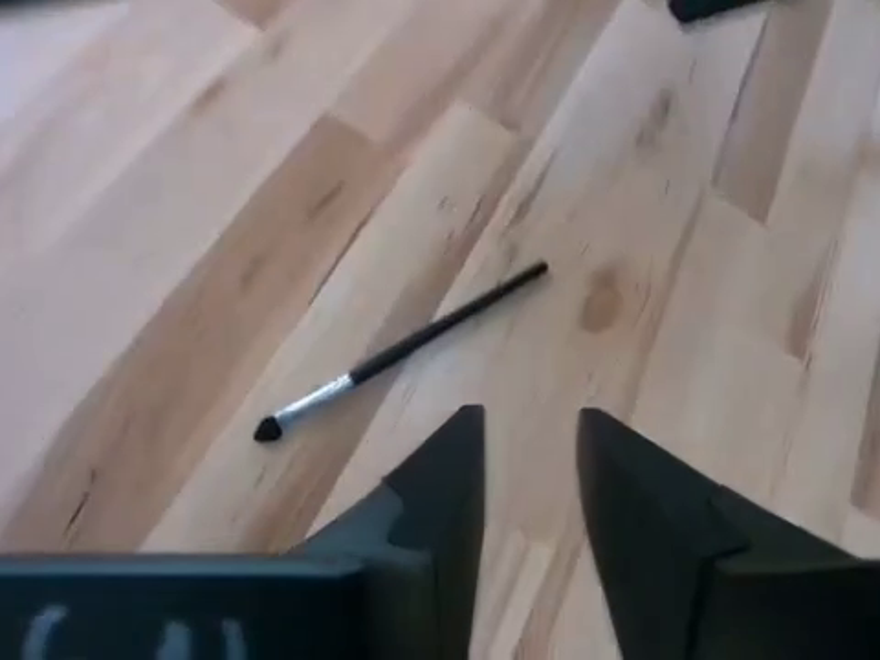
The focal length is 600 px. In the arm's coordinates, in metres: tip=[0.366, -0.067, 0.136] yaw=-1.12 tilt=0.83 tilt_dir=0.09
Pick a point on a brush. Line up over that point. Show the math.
Brush: pixel (402, 349)
Spot straight below the gripper: (391, 516)
Gap right in the image ≈ -0.001 m
Gap up in the image ≈ 0.064 m
Image right, in the arm's axes = (cos(yaw), sin(yaw)) = (cos(-1.12), sin(-1.12)) = (0.436, -0.900)
Image up, in the arm's axes = (-sin(yaw), cos(yaw)) = (0.900, 0.436)
Move = gap right * image right + gap up * image up = -0.001 * (0.436, -0.900) + 0.064 * (0.900, 0.436) = (0.057, 0.029) m
New position = tip + move = (0.366, -0.067) + (0.057, 0.029) = (0.423, -0.038) m
Length of the move = sqrt(0.057^2 + 0.029^2) = 0.064 m
Lined up already (within 0.02 m)? 0.064 >= 0.02, so no
